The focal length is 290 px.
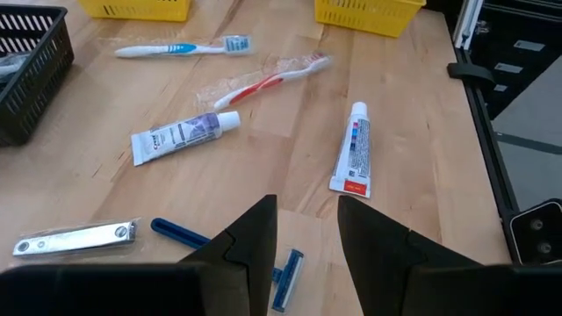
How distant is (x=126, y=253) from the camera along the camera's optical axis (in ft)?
0.670

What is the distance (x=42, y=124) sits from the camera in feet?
0.870

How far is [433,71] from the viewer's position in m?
0.376

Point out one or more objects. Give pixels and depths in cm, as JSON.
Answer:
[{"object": "blue toothbrush", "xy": [180, 48], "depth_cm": 33.7}, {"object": "silvery packet", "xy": [75, 239], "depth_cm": 19.7}, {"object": "red toothbrush", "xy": [273, 79], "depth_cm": 31.9}, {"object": "blue razor", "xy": [285, 280], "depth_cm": 20.0}]

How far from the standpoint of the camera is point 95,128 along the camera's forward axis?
0.268 metres

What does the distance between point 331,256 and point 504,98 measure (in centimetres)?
57.6

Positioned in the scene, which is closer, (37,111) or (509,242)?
(509,242)

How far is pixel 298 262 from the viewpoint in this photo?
0.207 m

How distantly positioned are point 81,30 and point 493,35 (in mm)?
634

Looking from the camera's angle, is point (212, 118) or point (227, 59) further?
point (227, 59)

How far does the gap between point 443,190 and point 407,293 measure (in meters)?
0.241

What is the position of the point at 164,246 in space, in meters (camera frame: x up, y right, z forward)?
(-0.064, -0.088, 0.210)

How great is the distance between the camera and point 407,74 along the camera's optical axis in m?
0.368

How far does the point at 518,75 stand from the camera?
52.9cm

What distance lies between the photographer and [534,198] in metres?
1.269

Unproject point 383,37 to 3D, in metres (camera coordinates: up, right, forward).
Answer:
(0.181, 0.147, 0.416)

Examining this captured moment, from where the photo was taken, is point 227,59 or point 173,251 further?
point 227,59

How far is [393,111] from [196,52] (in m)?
0.244
